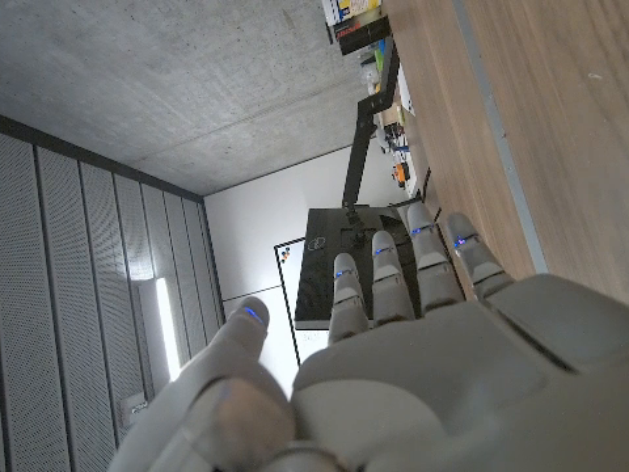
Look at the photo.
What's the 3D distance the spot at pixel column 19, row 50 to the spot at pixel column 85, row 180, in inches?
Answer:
25.4 inches
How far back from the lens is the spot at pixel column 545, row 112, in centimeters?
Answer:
17.3 centimeters
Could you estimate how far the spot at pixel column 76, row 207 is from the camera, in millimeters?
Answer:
1531 millimeters
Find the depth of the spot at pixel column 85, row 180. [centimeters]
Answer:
162.2 centimeters
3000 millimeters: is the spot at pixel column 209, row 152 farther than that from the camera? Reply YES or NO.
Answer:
NO
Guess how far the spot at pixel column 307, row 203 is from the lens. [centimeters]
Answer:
237.1 centimeters
